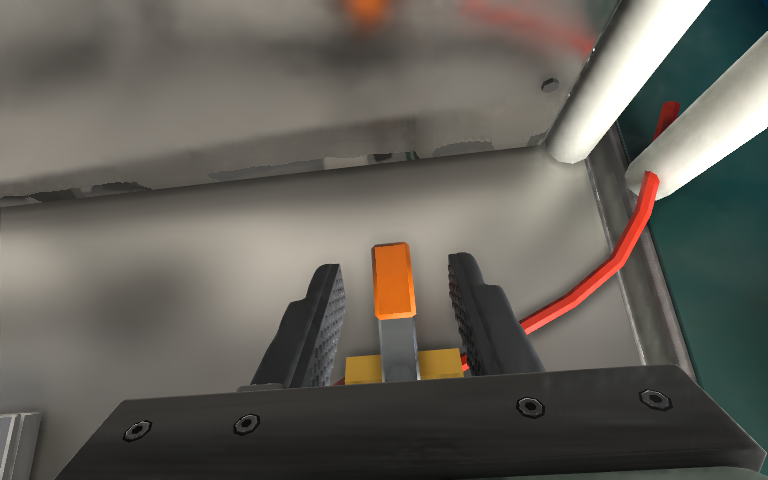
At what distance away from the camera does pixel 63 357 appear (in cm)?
22.7

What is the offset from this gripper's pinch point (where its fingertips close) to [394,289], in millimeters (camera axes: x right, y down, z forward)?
(0, 5, 5)

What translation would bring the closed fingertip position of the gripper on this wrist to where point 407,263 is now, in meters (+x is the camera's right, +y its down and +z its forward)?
(0.006, -0.006, 0.009)

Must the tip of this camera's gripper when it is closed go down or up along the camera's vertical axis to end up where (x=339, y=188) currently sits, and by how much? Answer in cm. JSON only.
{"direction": "up", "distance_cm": 5.0}

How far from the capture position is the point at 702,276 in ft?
0.68

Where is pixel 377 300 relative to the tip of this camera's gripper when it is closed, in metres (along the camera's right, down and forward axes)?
(-0.008, 0.010, 0.005)

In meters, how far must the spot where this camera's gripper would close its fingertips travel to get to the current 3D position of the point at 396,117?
0.09

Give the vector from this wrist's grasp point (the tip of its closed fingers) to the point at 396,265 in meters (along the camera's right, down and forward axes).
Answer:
(0.001, -0.005, 0.009)

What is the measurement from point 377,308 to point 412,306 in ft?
0.05

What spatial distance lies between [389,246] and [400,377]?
57mm

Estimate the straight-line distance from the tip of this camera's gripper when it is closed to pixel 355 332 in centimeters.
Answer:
6.7

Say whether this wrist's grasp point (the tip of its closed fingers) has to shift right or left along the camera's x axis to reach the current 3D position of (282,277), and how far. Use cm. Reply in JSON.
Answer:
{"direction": "left", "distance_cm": 6.7}

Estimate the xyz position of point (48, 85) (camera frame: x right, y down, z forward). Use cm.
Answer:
(-14.4, -6.6, 16.2)

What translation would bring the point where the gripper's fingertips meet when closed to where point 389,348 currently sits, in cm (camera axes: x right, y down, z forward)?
(-0.3, 3.0, 0.0)

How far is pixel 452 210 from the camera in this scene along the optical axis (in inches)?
9.17

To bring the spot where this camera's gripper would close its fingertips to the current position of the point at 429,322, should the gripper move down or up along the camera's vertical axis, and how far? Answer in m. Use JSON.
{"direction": "down", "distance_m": 0.030}

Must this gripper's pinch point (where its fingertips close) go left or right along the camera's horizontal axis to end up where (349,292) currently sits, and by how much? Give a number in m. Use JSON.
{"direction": "left", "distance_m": 0.025}

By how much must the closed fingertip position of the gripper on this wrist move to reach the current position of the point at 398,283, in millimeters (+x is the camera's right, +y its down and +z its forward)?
(1, 3, 6)

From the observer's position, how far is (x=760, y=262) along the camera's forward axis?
206 mm

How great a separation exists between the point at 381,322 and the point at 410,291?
1.9 centimetres
